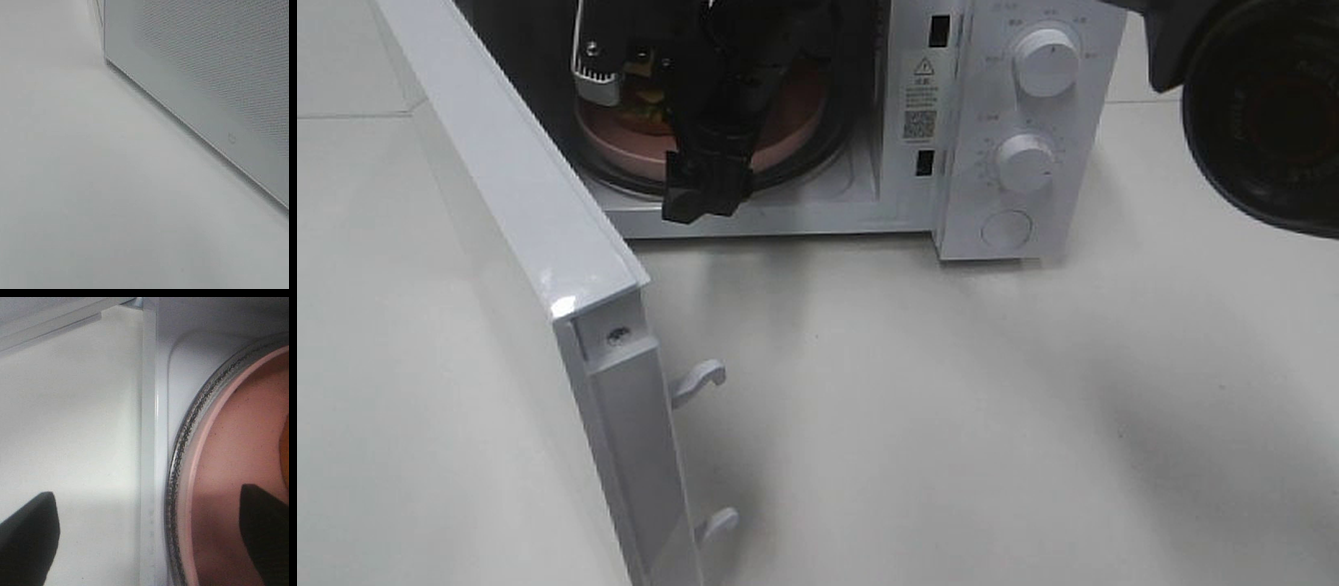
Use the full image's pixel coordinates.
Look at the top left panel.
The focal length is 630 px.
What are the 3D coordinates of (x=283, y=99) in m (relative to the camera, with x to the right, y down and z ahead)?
(0.071, -0.023, 0.332)

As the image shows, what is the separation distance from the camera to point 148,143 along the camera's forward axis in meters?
0.41

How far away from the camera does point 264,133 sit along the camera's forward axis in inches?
13.69

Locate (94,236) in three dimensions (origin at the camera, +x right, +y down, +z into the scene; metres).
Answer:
(-0.028, 0.052, 0.356)

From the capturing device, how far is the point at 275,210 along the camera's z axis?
14.89 inches

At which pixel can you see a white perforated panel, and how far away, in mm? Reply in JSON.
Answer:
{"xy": [278, 54], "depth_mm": 313}

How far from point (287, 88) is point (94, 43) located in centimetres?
19.7

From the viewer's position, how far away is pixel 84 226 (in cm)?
36.0

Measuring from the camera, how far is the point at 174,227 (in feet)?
1.19

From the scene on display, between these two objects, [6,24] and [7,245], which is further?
[6,24]

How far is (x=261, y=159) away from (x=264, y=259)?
5.6 cm

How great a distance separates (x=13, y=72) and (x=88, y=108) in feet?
0.21

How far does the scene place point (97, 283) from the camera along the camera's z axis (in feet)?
1.10

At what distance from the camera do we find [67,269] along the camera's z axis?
34.1 cm

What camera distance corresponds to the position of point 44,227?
358 millimetres

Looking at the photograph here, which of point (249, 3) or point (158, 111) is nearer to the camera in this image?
point (249, 3)

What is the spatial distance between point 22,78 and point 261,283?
0.710 feet
